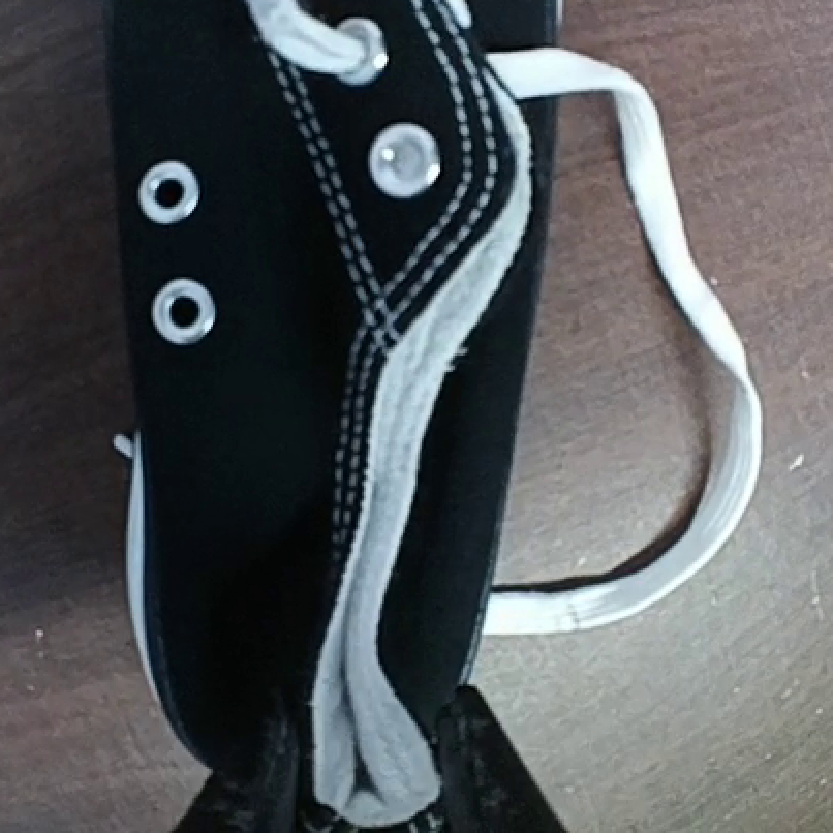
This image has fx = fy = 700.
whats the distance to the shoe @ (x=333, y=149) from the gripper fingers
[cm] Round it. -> 8
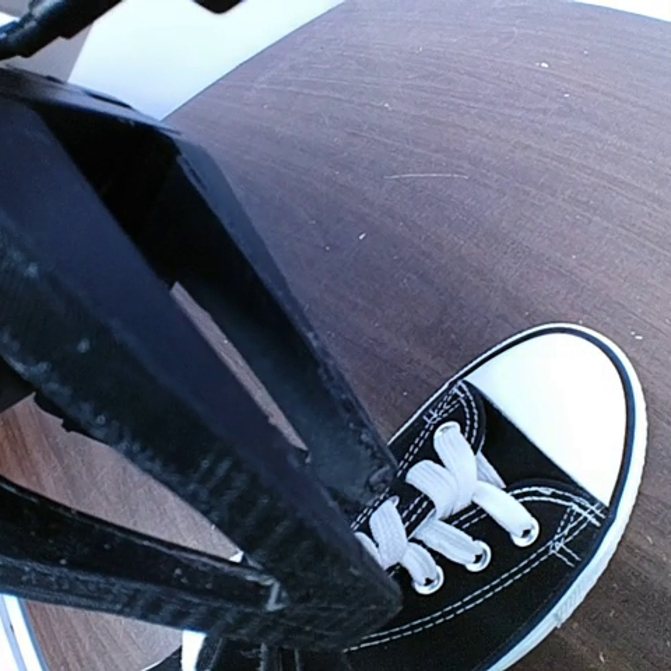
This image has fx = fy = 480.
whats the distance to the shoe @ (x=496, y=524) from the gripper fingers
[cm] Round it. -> 7
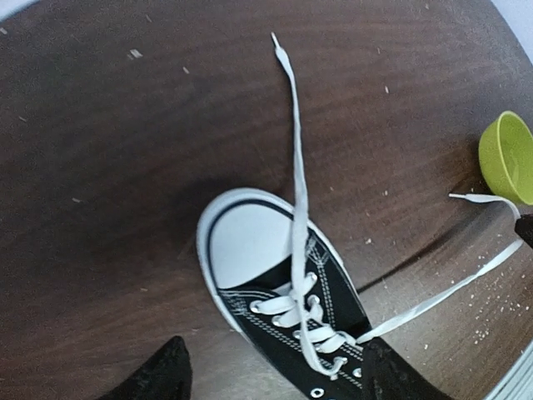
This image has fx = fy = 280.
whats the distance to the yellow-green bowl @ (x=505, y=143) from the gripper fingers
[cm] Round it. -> 38
